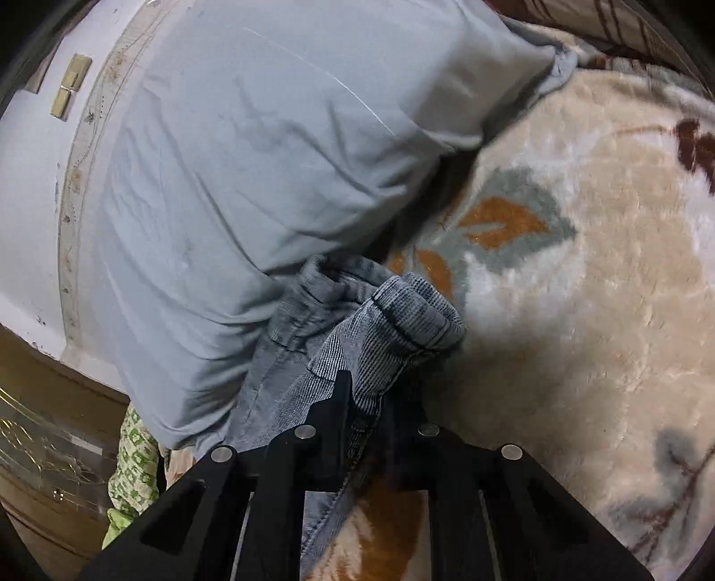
Depth to the point at (480, 125), please.
4.8 inches
How far is the point at (232, 465) from me, looking through this camera?
2.5 inches
How far does the point at (232, 465) sit from the point at (249, 305)?
4.5 inches
Which is closer to the camera if you compare the point at (443, 263) and the point at (549, 185)?
the point at (549, 185)
Find the distance between the point at (219, 104) and the camera.
4.8 inches
What's the length of the vector from the point at (443, 263) to the point at (219, 104)?
6.8 inches
How far off is the point at (197, 270) from the point at (480, 125)?
7.8 inches
In this picture, how far from the camera is the point at (197, 270)?
6.3 inches
